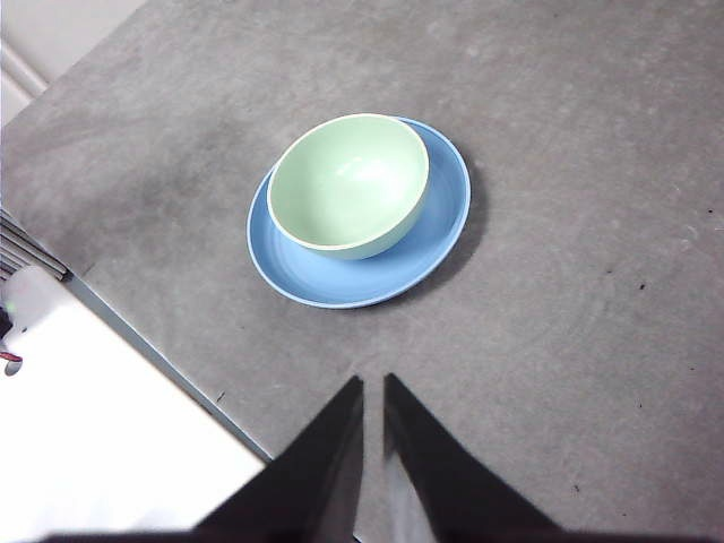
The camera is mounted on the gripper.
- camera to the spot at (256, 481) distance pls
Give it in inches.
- 3.1 in
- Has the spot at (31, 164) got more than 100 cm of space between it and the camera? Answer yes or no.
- no
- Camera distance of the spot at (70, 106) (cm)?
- 66.4 cm
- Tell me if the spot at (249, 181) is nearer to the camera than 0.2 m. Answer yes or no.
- no
